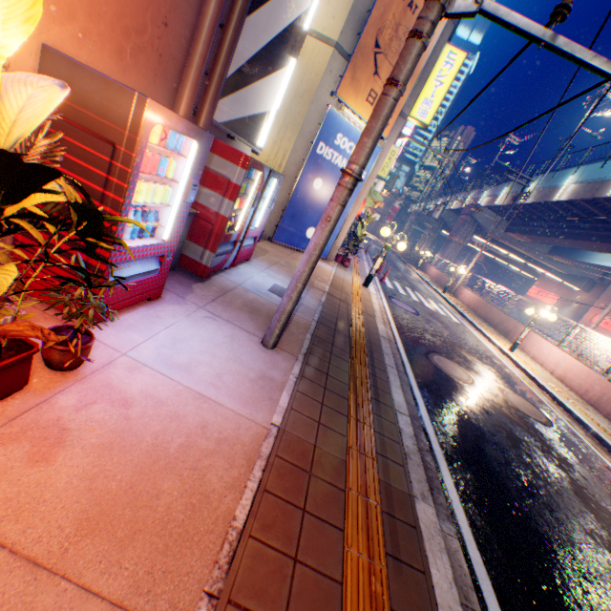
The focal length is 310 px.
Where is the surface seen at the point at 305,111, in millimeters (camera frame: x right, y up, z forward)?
(-14, 5679, 8930)

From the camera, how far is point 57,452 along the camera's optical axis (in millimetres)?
1860

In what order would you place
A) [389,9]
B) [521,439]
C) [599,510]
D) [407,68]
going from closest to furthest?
[407,68], [599,510], [521,439], [389,9]

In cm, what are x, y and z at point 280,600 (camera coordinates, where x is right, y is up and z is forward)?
(-14, -165, 171)

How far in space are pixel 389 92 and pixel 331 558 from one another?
404cm

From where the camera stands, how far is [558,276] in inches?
1441

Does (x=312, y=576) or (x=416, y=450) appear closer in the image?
(x=312, y=576)

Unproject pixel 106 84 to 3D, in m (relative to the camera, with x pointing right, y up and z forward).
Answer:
(-1.48, 1.64, 2.27)

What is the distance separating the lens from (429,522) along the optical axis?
8.86ft

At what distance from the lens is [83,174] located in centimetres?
249

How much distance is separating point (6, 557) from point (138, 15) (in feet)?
13.4

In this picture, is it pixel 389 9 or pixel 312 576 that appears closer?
pixel 312 576

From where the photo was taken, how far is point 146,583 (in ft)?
5.01

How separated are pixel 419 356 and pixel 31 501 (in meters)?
7.29

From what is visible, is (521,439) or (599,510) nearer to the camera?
(599,510)

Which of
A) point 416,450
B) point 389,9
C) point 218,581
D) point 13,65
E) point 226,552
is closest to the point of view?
point 218,581

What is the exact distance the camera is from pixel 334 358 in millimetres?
4758

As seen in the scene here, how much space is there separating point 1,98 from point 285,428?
292cm

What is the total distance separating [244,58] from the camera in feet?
14.4

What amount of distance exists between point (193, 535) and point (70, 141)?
299cm

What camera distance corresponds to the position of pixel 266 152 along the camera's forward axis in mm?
9398

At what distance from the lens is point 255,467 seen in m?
2.40

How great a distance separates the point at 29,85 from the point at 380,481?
12.3 feet
